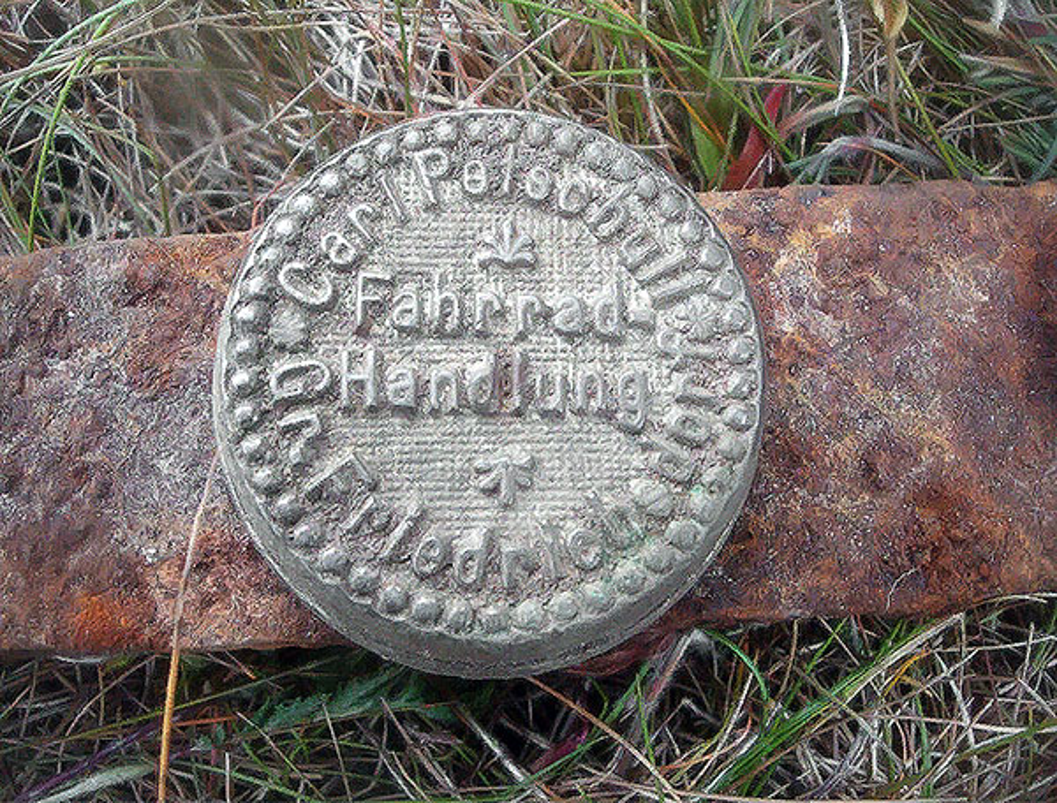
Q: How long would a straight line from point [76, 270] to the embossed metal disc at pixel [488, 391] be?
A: Approximately 3.5 cm.
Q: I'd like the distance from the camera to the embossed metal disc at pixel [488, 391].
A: Looks like 11.8 cm.
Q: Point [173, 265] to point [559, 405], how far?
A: Estimated: 3.3 cm.
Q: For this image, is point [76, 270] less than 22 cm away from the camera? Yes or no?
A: yes
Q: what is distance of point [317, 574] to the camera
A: Depth: 11.5 cm.
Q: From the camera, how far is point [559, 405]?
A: That's 11.9 cm.
